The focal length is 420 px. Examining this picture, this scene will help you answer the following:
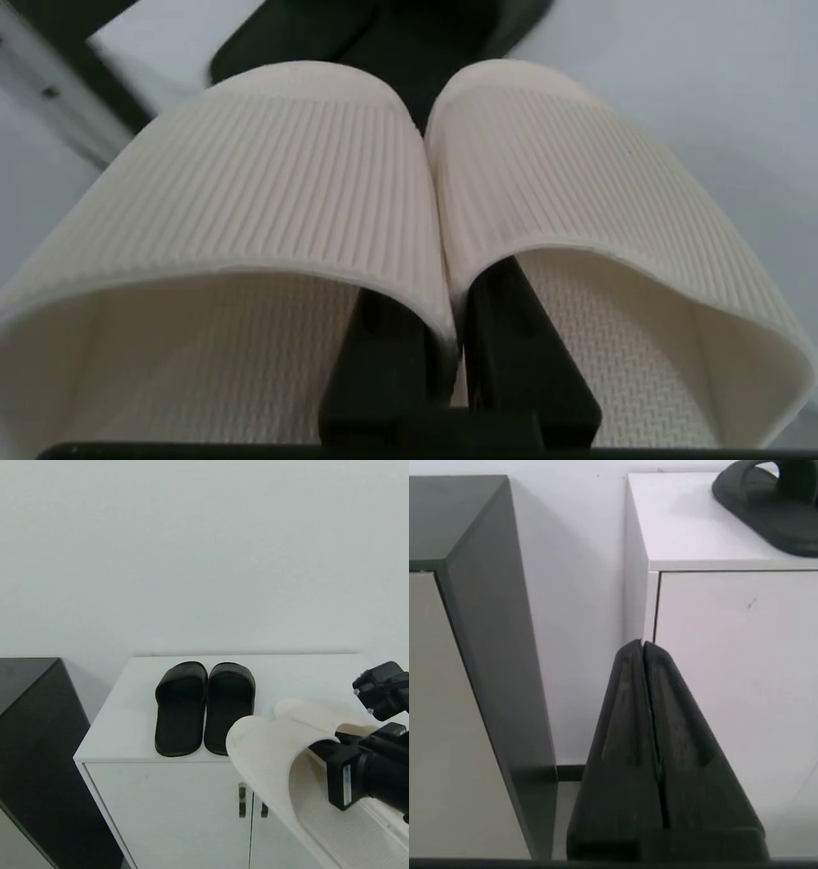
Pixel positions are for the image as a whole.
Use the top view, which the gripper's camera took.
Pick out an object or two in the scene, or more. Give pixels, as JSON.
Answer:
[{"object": "white slippers", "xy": [421, 192]}]

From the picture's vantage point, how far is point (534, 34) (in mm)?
415

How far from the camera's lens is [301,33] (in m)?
0.371
